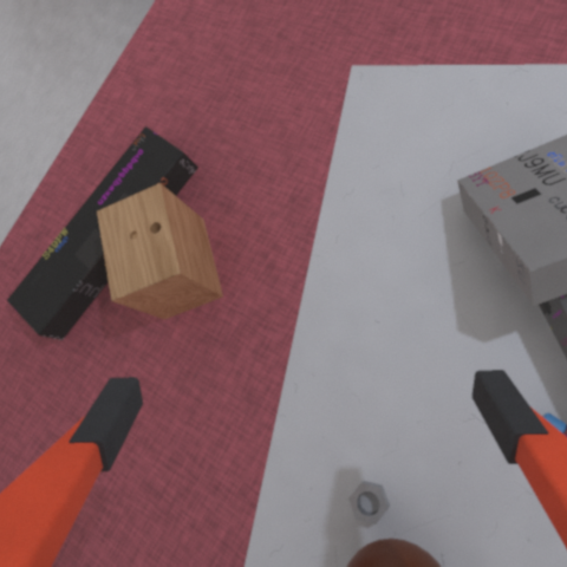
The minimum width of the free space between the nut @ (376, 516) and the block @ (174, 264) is 0.15 m.
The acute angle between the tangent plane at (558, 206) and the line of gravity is 59 degrees.
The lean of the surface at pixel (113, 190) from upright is 90 degrees.
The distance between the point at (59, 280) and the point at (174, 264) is 0.12 m.
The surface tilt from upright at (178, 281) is 0 degrees.
